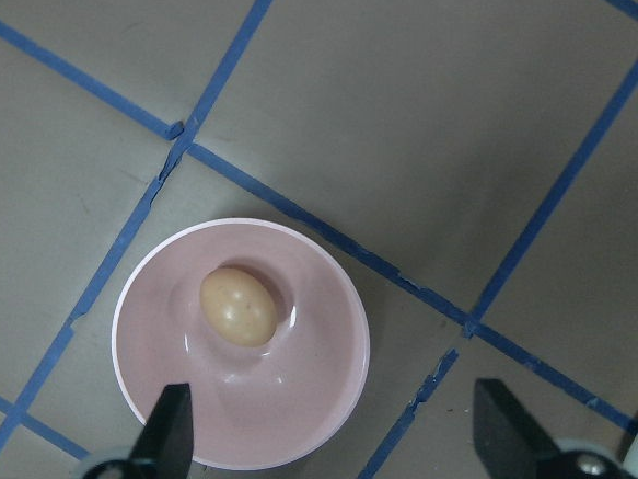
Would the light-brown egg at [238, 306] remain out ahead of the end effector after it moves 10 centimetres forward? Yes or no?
Yes.
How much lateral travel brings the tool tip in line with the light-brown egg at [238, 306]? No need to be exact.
Around 5 centimetres to the left.
